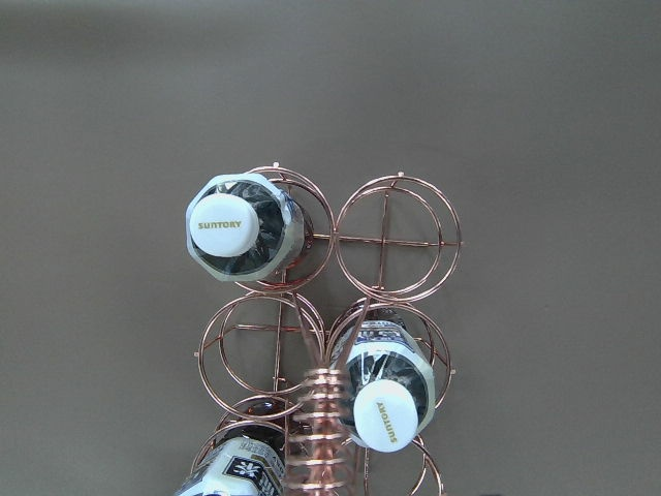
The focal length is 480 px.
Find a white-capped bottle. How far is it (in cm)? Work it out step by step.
Location: (249, 231)
Endpoints: (203, 188), (282, 267)
Span in pixels = sqrt((282 - 203)^2 + (267 - 188)^2) = 112 px
Actual span: about 6.9 cm
Depth = focal length * actual span / span in pixels = 480 * 6.9 / 112 = 29.6 cm
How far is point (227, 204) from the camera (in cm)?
27.4
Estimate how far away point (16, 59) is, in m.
0.443
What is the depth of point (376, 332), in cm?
32.7
